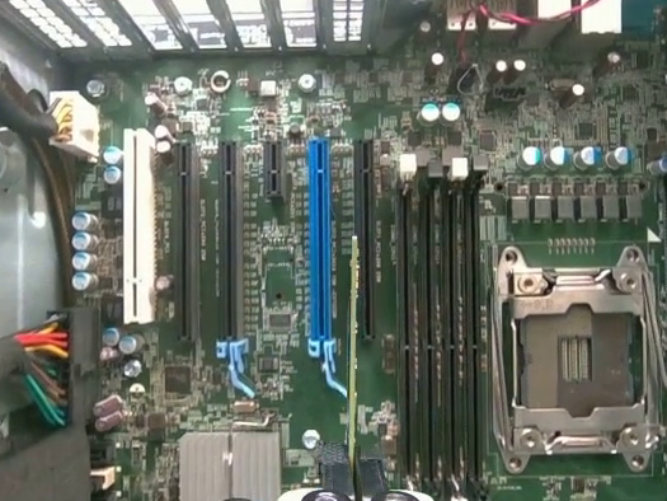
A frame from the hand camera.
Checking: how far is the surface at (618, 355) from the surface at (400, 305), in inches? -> 4.0 in.
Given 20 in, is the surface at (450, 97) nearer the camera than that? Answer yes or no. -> Yes.
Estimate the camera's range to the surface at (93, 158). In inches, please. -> 9.2 in.
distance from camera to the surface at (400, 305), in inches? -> 9.0 in.
